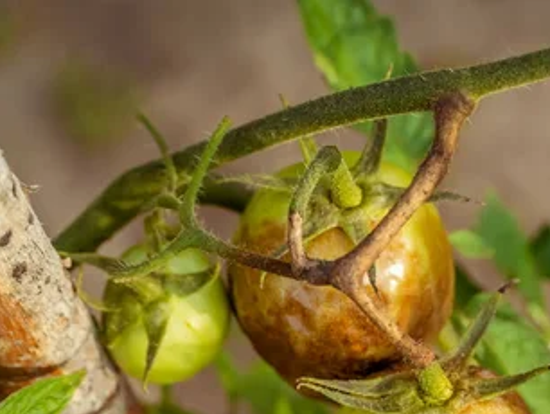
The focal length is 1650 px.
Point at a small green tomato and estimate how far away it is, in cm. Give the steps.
Position in the image: (166, 317)
Opposite edges: (128, 373), (209, 256)
Span in pixels = √((209 − 128)² + (373 − 256)²) = 142 px
True span ≈ 3.4 cm
Distance = focal length × true span ÷ span in pixels = 1650 × 3.4 ÷ 142 = 39.5 cm
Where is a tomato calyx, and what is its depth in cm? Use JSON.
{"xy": [428, 387], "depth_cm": 35.5}
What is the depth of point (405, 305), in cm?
37.6
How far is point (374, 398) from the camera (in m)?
0.36
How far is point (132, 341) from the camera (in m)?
0.40
